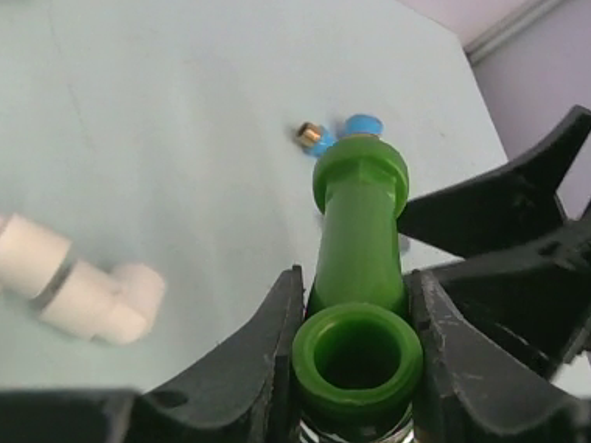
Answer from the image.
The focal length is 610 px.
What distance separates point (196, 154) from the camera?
About 19.0 in.
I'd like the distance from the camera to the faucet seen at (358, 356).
About 4.7 in.
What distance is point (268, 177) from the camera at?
About 20.7 in.
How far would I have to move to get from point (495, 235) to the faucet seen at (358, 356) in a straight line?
About 9.1 in.
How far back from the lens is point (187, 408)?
About 3.0 in.
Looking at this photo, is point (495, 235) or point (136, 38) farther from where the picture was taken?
Point (136, 38).
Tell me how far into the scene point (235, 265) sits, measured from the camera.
About 18.1 in.
